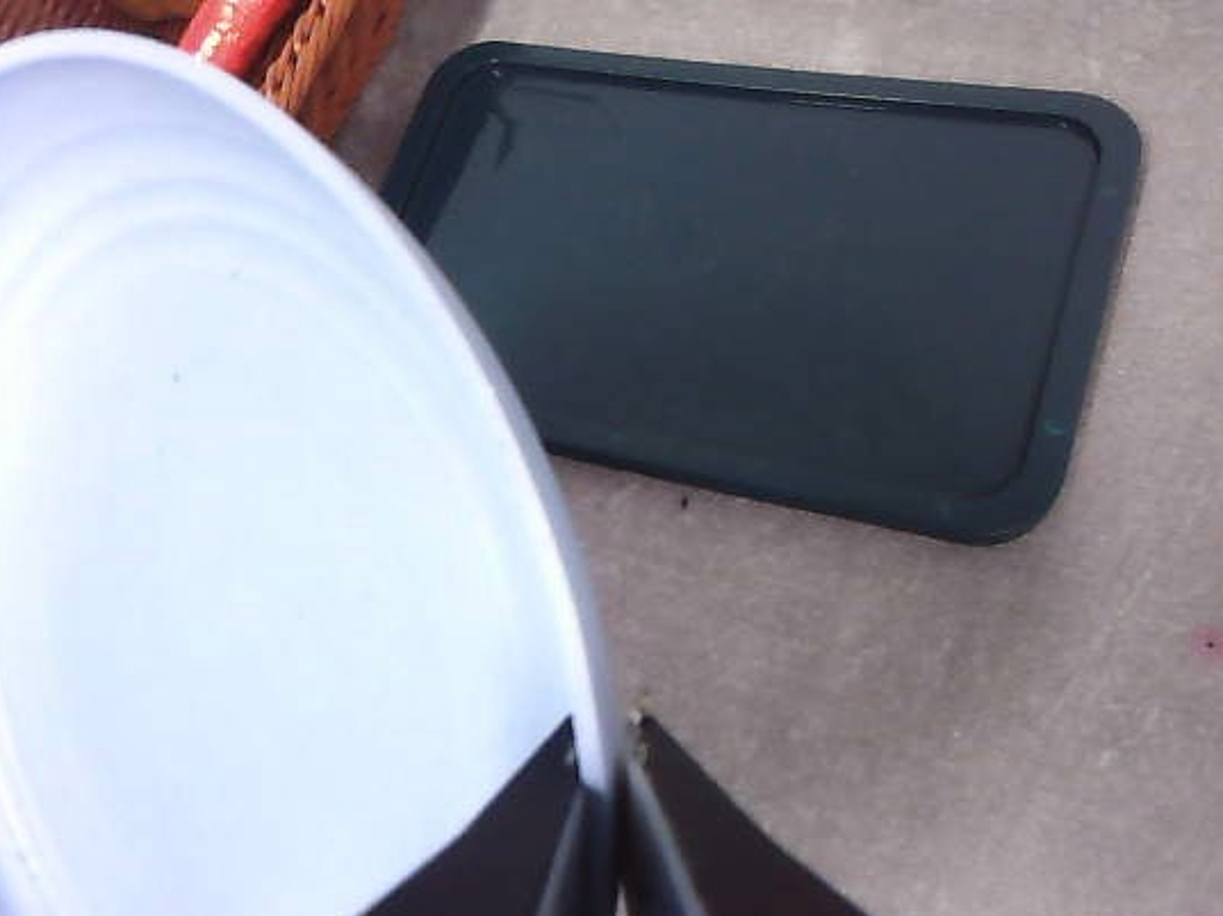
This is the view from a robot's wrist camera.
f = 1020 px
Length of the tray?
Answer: 277 mm end to end.
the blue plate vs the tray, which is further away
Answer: The tray is more distant.
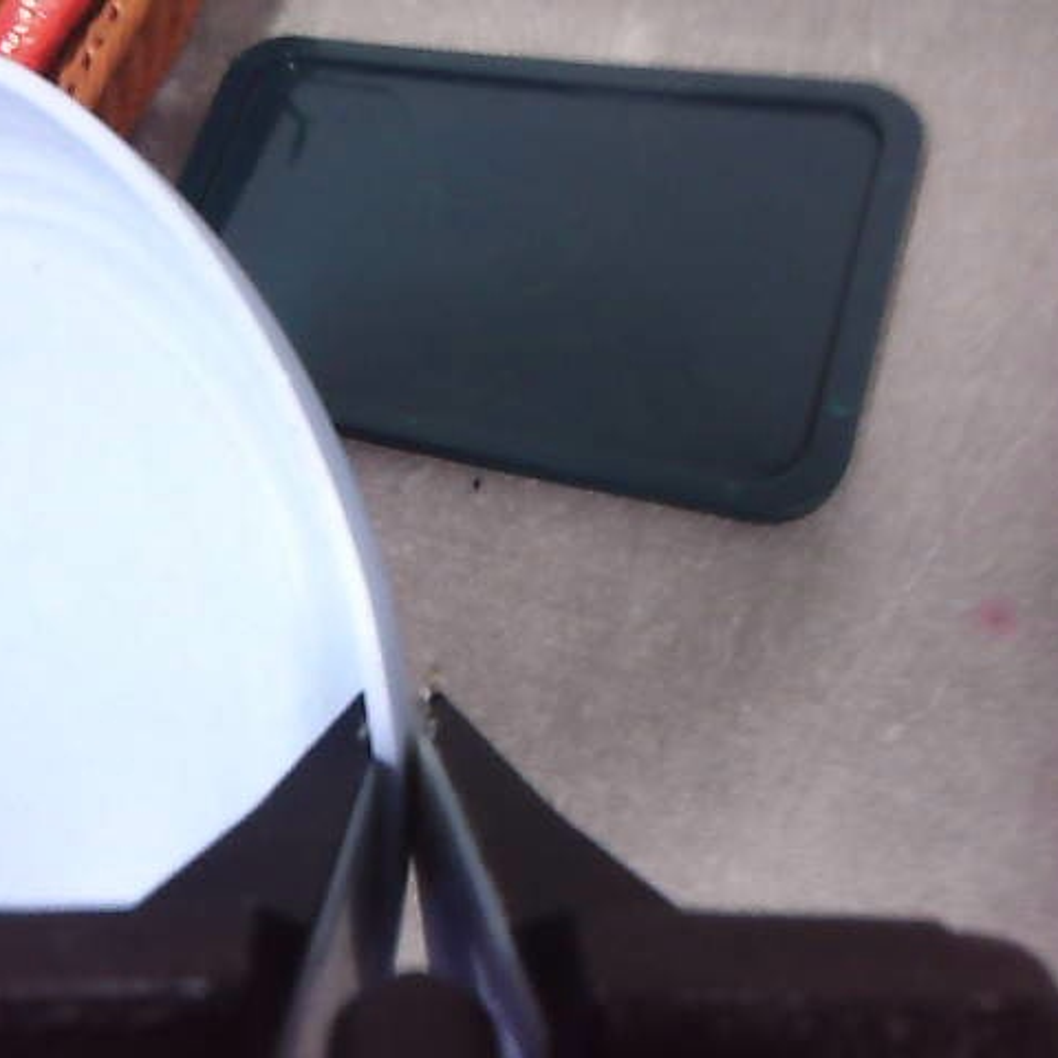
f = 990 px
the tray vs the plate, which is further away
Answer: The tray is more distant.
